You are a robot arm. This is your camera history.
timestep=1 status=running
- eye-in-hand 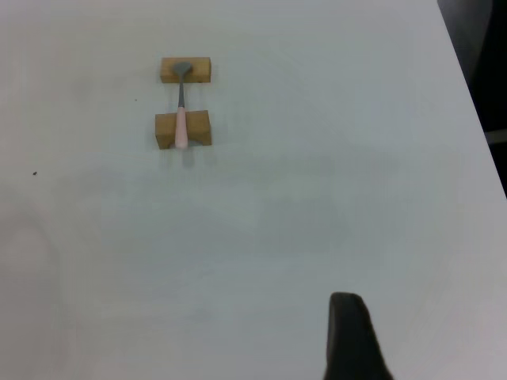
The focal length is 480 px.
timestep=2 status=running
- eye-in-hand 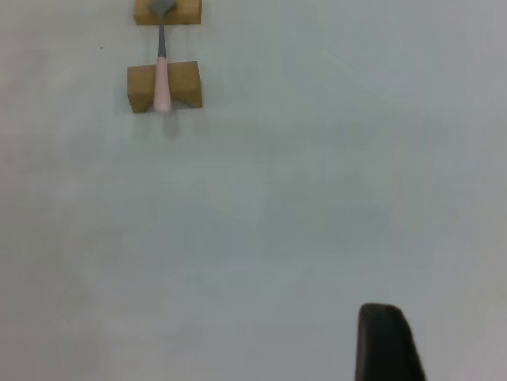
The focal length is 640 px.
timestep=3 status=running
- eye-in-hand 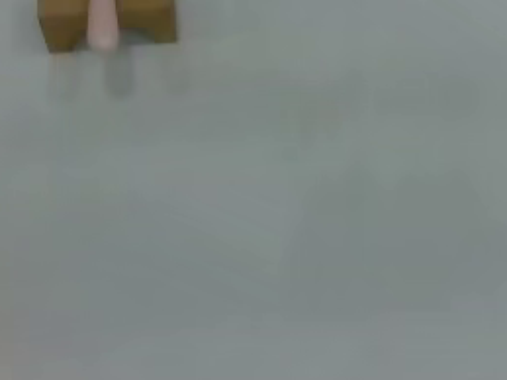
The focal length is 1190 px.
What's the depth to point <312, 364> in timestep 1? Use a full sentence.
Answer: Seen from the camera, point <312, 364> in timestep 1 lies at a depth of 447 mm.
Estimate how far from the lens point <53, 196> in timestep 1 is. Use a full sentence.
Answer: Looking through the camera, point <53, 196> in timestep 1 is about 530 mm away.
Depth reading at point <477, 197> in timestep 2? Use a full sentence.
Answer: The z-distance from the camera to point <477, 197> in timestep 2 is 523 mm.
